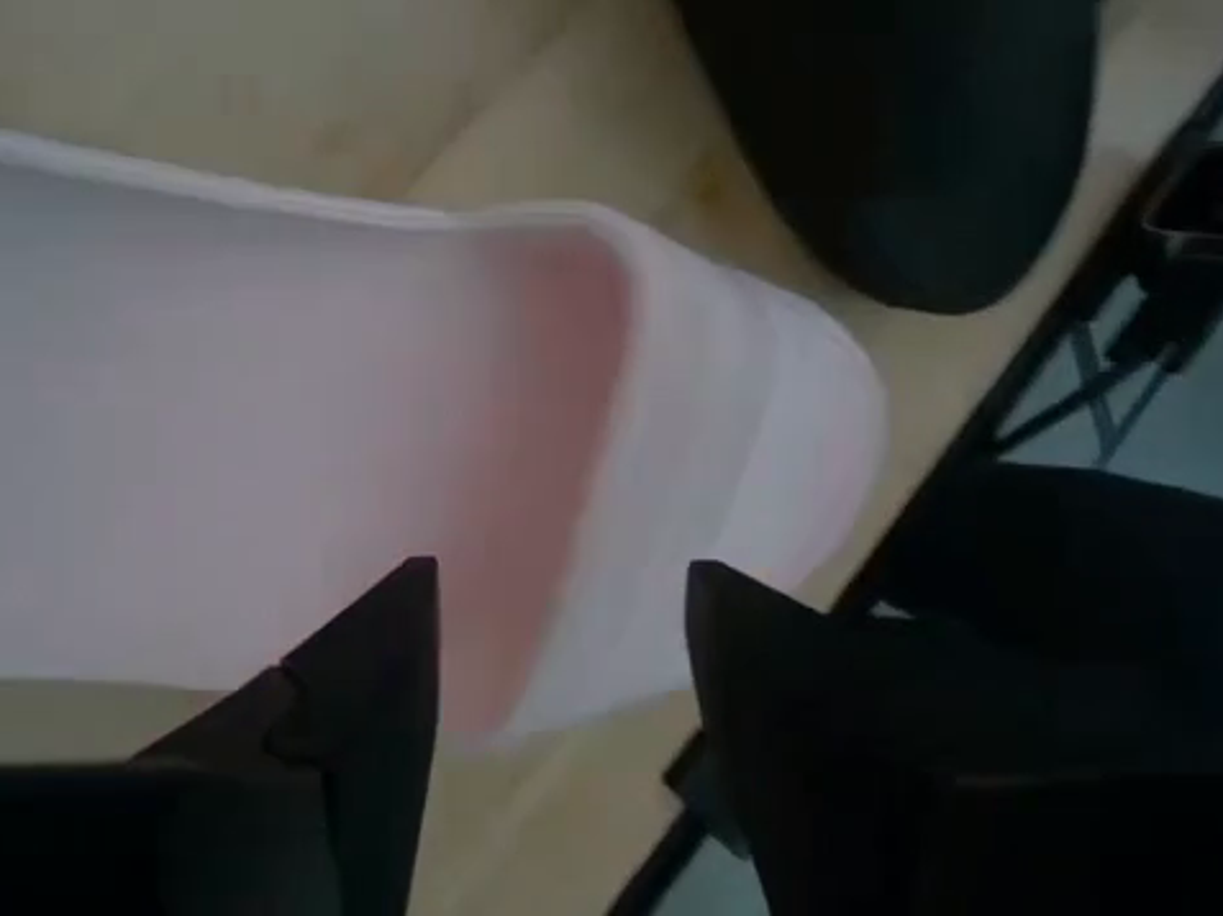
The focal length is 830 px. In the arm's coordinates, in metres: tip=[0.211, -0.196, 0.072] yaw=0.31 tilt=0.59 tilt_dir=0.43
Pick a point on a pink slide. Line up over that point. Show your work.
Pink slide: pixel (93, 393)
Spot straight below the gripper: (342, 475)
Gap right in the picture ~ -0.043 m
Gap up in the picture ~ 0.020 m
Picture right, in the arm's axes = (cos(yaw), sin(yaw)) = (cos(0.31), sin(0.31)) = (0.952, 0.305)
Picture up, in the arm's axes = (-sin(yaw), cos(yaw)) = (-0.305, 0.952)
Move = gap right * picture right + gap up * picture up = -0.043 * (0.952, 0.305) + 0.020 * (-0.305, 0.952) = (-0.047, 0.006) m
New position = tip + move = (0.211, -0.196) + (-0.047, 0.006) = (0.164, -0.190) m
Distance to move = sqrt((-0.047)**2 + 0.006**2) = 0.047 m
Already lined up (within 0.02 m)? 0.047 >= 0.02, so no
